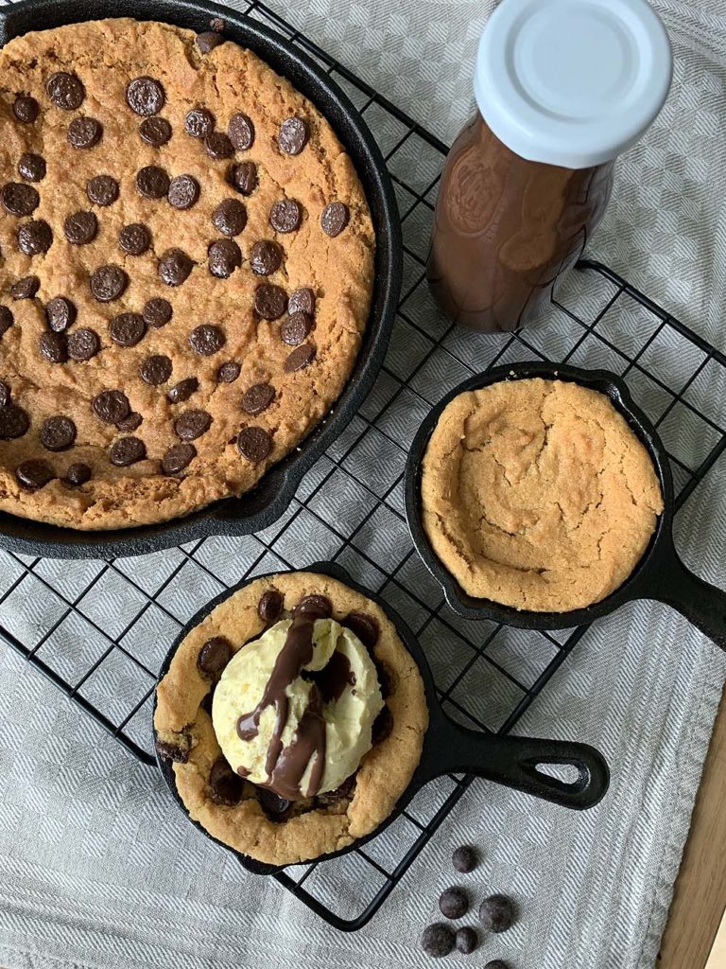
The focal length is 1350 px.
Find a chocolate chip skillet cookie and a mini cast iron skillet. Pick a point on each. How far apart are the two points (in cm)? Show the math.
Chocolate chip skillet cookie: at (290, 717), depth ≈ 45.3 cm
Mini cast iron skillet: at (445, 740), depth ≈ 47.8 cm
Difference in the image plane ≈ 5.5 cm
Depth difference = 47.8 - 45.3 = 2.5 cm
Distance = sqrt(difference in the image plane^2 + depth difference^2) = sqrt(5.5^2 + 2.5^2) = 6.0 cm
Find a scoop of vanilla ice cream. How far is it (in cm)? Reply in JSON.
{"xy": [334, 709], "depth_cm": 46.3}
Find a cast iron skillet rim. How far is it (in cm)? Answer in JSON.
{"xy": [509, 612], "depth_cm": 47.7}
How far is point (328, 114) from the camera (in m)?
0.493
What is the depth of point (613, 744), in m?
0.528
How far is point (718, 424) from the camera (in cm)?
54.3
